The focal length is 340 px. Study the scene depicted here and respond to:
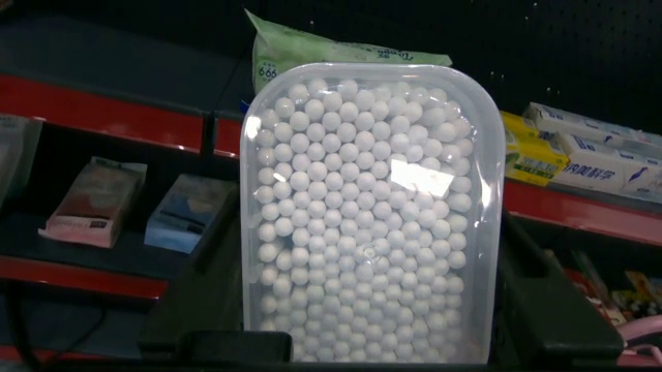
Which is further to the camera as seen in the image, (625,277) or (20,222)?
(625,277)

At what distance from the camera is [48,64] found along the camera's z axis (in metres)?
0.339

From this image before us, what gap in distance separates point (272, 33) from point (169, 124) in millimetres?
146

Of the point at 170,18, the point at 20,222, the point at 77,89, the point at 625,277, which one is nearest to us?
the point at 77,89

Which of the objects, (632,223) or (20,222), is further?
(20,222)

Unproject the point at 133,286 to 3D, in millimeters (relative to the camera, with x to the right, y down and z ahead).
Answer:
(-373, 191, 647)

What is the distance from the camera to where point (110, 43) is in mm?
398

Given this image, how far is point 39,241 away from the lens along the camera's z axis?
2.098 ft

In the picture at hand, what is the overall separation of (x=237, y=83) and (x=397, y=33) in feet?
1.041

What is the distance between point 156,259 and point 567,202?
2.258ft

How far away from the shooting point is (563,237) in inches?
35.03

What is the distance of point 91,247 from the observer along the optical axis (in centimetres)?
65.4

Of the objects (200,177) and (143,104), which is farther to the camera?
(200,177)

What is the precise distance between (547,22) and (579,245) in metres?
0.642

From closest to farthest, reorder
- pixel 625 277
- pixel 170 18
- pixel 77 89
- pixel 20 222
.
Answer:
pixel 77 89, pixel 170 18, pixel 20 222, pixel 625 277

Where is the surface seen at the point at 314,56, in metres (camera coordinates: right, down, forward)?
(-0.011, -0.111, 0.284)

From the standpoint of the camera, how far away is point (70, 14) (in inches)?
16.82

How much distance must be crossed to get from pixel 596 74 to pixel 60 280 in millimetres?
1069

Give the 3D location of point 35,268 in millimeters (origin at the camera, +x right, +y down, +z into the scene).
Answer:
(-543, 150, 626)

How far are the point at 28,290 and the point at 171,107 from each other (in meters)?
0.687

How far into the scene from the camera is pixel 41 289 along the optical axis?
0.723 meters

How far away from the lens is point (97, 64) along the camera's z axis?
1.181ft

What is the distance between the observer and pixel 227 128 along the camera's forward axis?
34.2 centimetres
